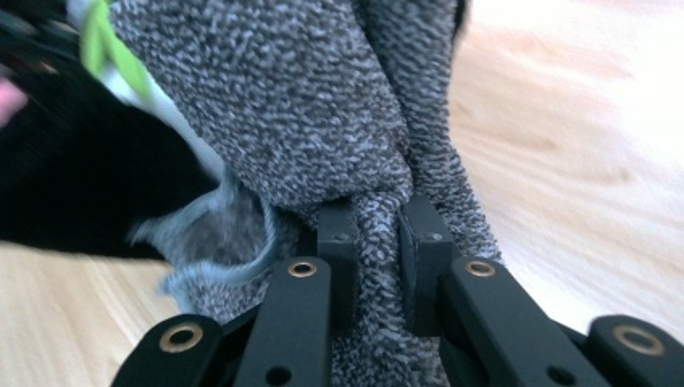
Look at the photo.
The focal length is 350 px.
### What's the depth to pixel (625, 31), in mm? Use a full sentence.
The distance from the camera to pixel (625, 31) is 194 mm.

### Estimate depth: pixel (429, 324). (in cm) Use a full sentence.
Pixel (429, 324) is at a depth of 7.9 cm.

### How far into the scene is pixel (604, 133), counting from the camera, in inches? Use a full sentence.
Looking through the camera, pixel (604, 133) is about 6.6 in away.

